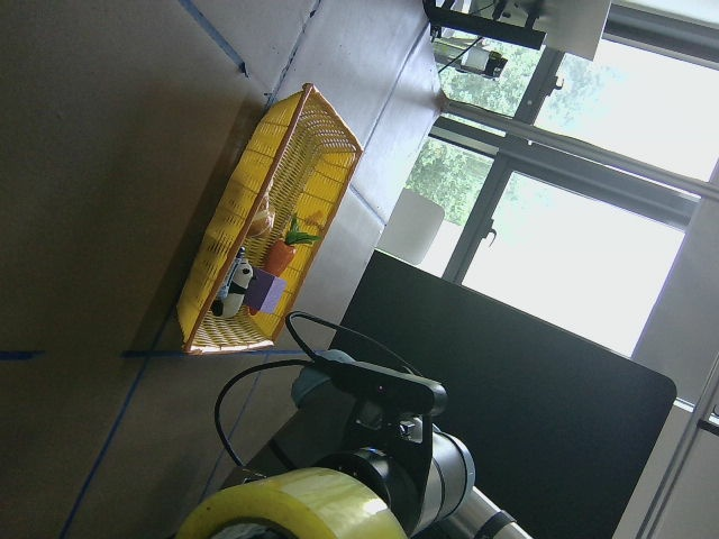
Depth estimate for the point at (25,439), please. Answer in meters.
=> 0.585
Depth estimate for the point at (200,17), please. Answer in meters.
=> 0.563
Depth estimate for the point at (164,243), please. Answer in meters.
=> 0.665
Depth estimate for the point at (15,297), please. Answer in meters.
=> 0.496
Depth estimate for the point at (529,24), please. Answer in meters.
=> 1.269
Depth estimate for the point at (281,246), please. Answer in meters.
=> 0.908
